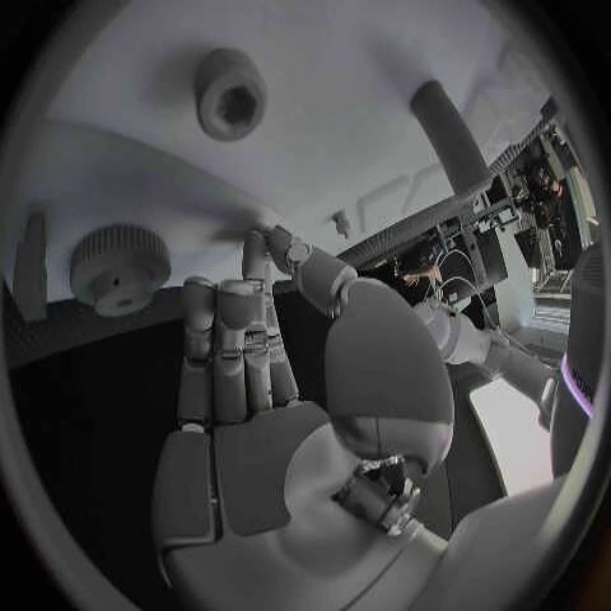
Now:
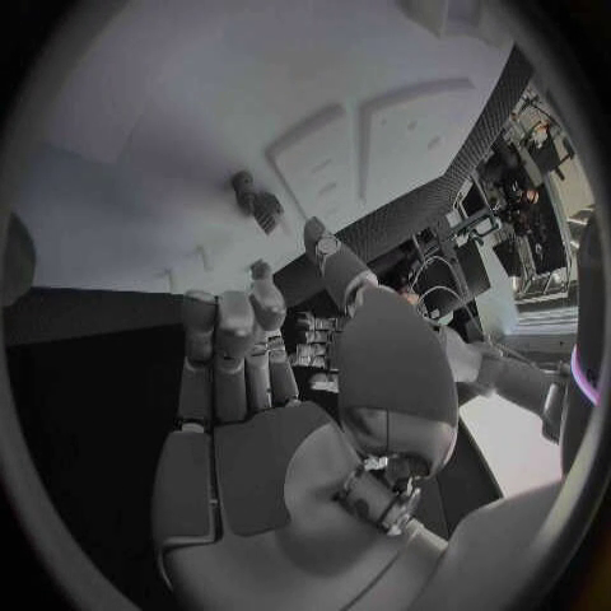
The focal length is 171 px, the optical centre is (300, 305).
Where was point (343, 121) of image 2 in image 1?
[405, 183]
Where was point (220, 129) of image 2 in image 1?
[340, 188]
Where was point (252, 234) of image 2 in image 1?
[326, 238]
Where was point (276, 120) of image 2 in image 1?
[370, 183]
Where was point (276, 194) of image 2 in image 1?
[352, 216]
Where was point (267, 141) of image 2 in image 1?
[360, 193]
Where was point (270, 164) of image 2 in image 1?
[356, 203]
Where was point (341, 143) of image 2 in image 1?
[400, 191]
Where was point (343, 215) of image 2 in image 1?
[386, 222]
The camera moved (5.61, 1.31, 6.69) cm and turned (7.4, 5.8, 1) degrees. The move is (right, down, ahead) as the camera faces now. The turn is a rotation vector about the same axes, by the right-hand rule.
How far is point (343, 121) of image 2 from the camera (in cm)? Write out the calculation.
In image 1: (405, 183)
Lens distortion: too large to triangulate
Depth by eye: about 7.7 cm
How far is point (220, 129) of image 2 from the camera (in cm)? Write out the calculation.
In image 1: (340, 188)
Lens distortion: too large to triangulate
Depth by eye: about 6.1 cm
